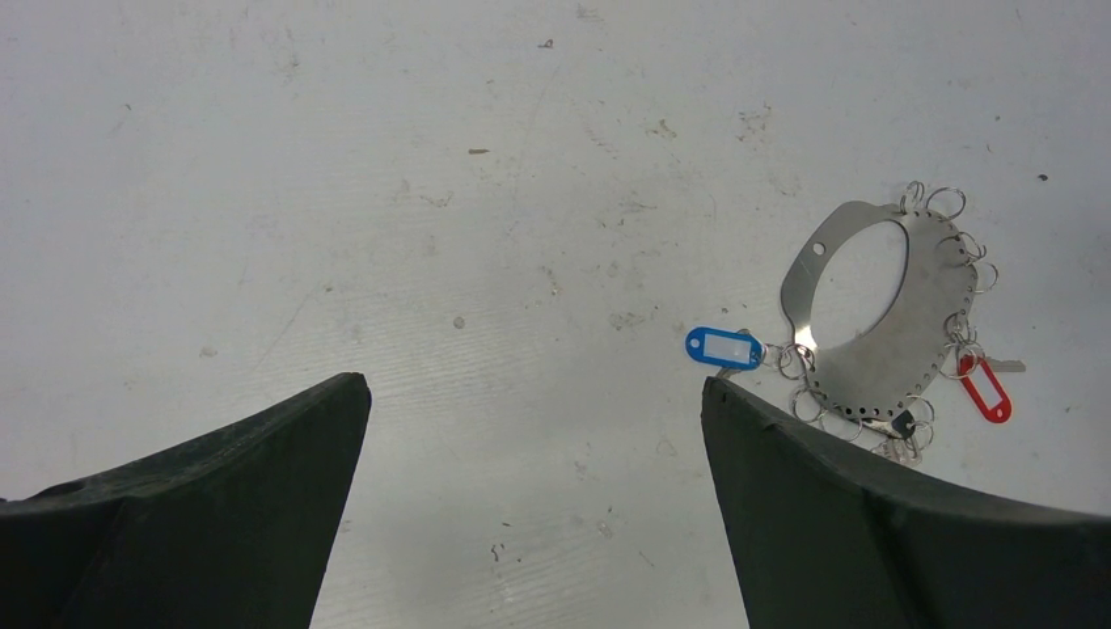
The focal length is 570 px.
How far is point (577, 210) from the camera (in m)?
0.36
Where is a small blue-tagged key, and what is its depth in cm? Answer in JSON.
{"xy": [730, 350], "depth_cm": 35.3}
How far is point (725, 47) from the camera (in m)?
0.40
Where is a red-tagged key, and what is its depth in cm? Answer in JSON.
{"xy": [981, 385], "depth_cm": 37.9}
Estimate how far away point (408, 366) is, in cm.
32.3
